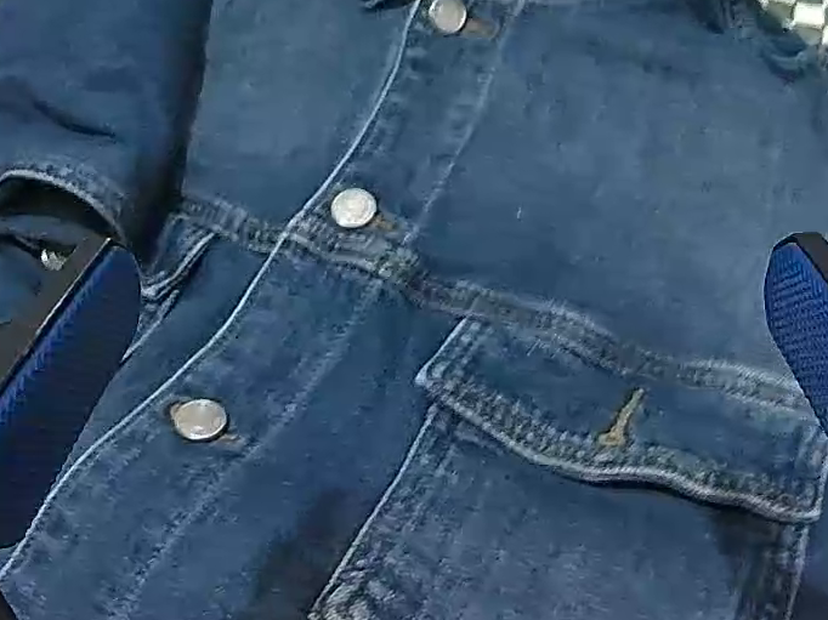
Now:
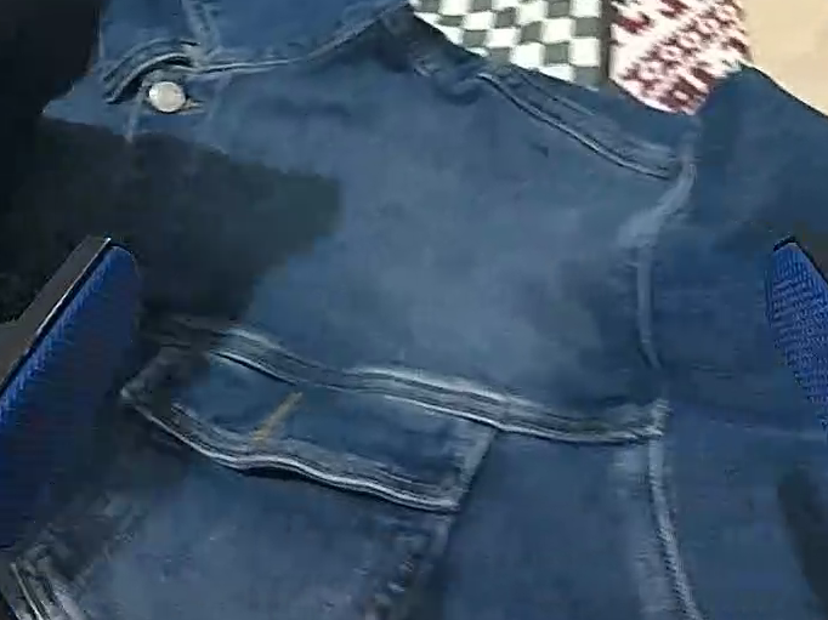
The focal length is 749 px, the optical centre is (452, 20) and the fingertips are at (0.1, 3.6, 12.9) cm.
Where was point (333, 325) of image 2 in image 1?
[657, 308]
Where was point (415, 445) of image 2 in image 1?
[769, 451]
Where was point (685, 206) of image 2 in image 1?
out of view
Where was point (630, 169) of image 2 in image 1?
out of view
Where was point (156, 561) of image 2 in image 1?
[500, 594]
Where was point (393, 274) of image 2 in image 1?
[724, 256]
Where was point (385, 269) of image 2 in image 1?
[714, 250]
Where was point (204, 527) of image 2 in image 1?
[546, 549]
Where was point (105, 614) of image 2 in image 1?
out of view
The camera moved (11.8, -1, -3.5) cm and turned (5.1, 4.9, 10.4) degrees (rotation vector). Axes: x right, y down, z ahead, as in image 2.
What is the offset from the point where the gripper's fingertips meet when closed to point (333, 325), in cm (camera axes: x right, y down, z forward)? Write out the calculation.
Same point in image 1: (657, 308)
Lens distortion: too large to triangulate
Depth by eye ≈ 26.6 cm
Right of the camera ≈ -4.5 cm
Down from the camera ≈ 11.6 cm
From the fingertips = (right, down, depth) - fingertips = (-4.5, 11.6, 26.6) - (0.1, 3.6, 12.9) = (-4.6, 8.0, 13.7) cm
Between the fingers? no
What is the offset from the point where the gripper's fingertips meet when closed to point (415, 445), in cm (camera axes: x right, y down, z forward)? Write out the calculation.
Same point in image 1: (769, 451)
Lens distortion: too large to triangulate
Depth by eye ≈ 21.3 cm
Right of the camera ≈ -1.2 cm
Down from the camera ≈ 13.7 cm
From the fingertips = (right, down, depth) - fingertips = (-1.2, 13.7, 21.3) - (0.1, 3.6, 12.9) = (-1.3, 10.1, 8.4) cm
Between the fingers? no
